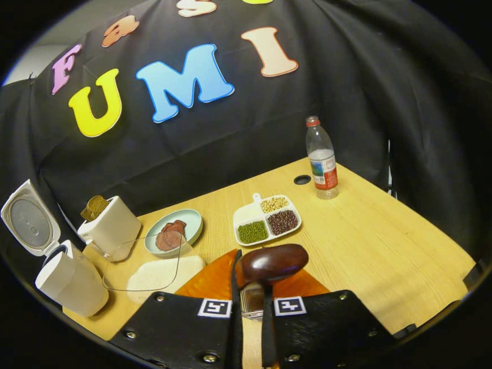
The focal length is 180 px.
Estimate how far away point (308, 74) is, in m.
0.622
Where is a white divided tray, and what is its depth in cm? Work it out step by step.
Location: (250, 213)
Endpoints: (233, 226), (294, 206)
Size in pixels = √((294 - 233)² + (226 - 206)²) = 64 px
True size ≈ 15.9 cm
Depth = focal length × true size / size in pixels = 180 × 15.9 / 64 = 44.7 cm
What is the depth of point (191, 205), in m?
0.648
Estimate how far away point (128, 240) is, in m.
0.469
